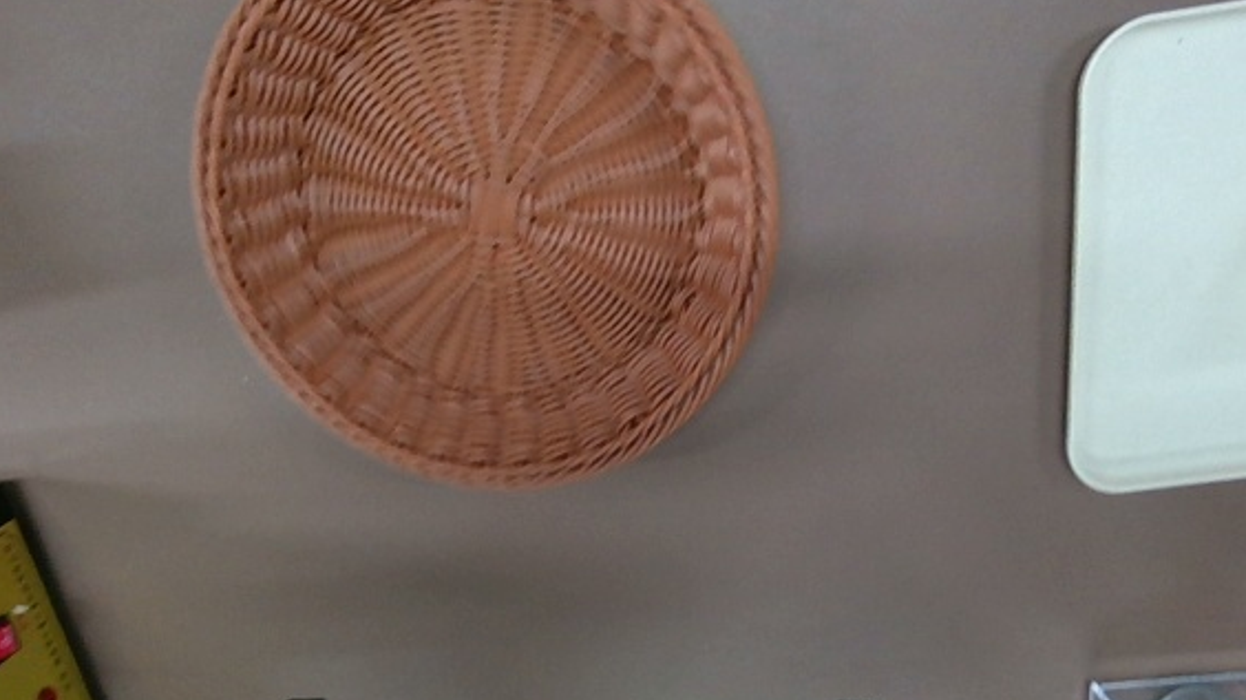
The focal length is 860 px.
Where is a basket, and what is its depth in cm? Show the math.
Pixel: (482, 188)
Edges: (195, 193), (776, 193)
Apparent size = 776 - 195 = 581 px
Actual size ≈ 28.8 cm
Distance from the camera = focal length * actual size / apparent size = 860 * 28.8 / 581 = 42.6 cm
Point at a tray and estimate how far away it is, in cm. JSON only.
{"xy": [1200, 230], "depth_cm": 47.0}
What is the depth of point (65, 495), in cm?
55.5
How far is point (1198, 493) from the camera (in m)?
0.531
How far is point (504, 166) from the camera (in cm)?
45.8
